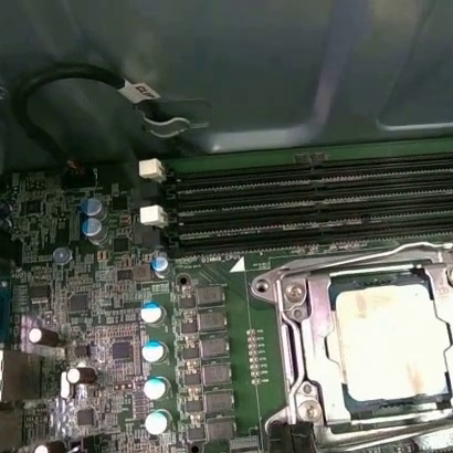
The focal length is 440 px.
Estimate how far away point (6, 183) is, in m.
0.192
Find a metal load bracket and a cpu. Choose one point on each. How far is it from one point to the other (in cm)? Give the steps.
Metal load bracket: pixel (293, 333), depth: about 17.6 cm
Cpu: pixel (389, 337), depth: about 17.3 cm
Offset in the image plane: about 3.8 cm
Depth offset = 17.6 - 17.3 = 0.3 cm
Distance = sqrt(offset in the image plane^2 + depth offset^2) = sqrt(3.8^2 + 0.3^2) = 3.8 cm
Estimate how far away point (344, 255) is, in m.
0.188
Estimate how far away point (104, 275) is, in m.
0.183
